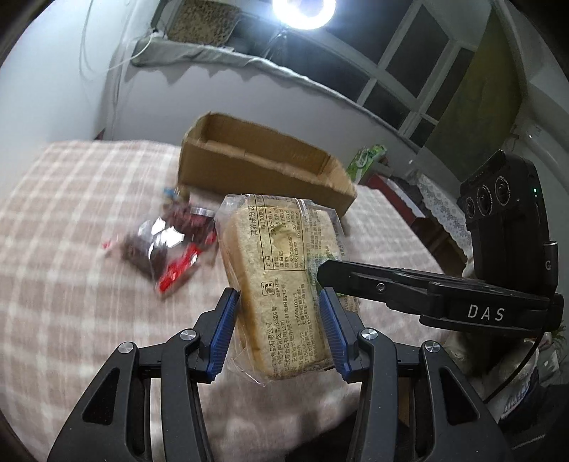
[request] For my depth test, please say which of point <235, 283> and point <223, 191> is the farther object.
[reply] Between point <235, 283> and point <223, 191>, the more distant from the lens is point <223, 191>.
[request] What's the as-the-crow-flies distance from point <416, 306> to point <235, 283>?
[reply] As the crow flies, point <416, 306> to point <235, 283> is 93 millimetres.
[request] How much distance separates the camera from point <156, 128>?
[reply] From the viewpoint of this photo, point <156, 128> is 622 millimetres away.
